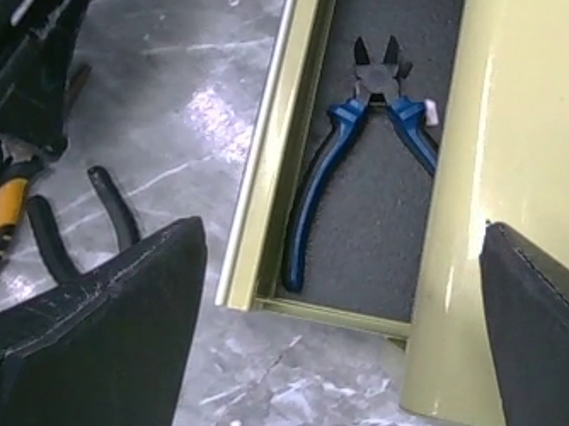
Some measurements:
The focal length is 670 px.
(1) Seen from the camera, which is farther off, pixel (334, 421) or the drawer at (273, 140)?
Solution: pixel (334, 421)
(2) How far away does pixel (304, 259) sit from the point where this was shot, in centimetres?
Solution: 37.1 cm
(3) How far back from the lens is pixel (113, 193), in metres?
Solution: 0.406 m
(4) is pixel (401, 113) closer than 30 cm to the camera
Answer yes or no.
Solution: no
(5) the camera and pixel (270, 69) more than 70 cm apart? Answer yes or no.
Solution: no
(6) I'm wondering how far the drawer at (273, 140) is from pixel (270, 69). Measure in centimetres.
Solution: 3.9 cm
